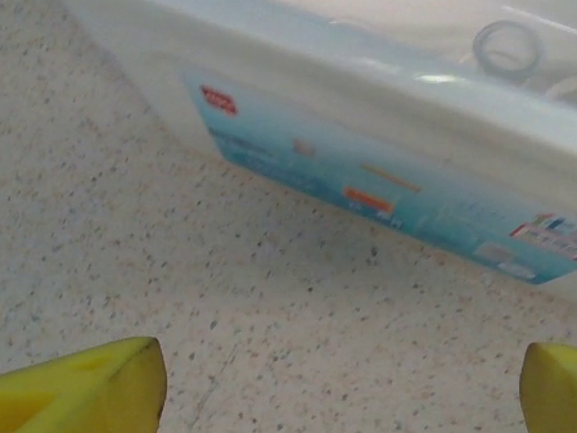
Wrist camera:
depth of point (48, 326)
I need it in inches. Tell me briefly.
Point (48, 326) has a depth from the camera of 11.0in.
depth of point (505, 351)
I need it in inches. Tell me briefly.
Point (505, 351) has a depth from the camera of 10.1in.
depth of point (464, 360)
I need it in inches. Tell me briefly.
Point (464, 360) has a depth from the camera of 10.1in.
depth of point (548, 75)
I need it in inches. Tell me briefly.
Point (548, 75) has a depth from the camera of 12.1in.
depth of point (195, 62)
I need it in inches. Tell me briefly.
Point (195, 62) has a depth from the camera of 7.2in.
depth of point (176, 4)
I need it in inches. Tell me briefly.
Point (176, 4) has a depth from the camera of 5.1in.
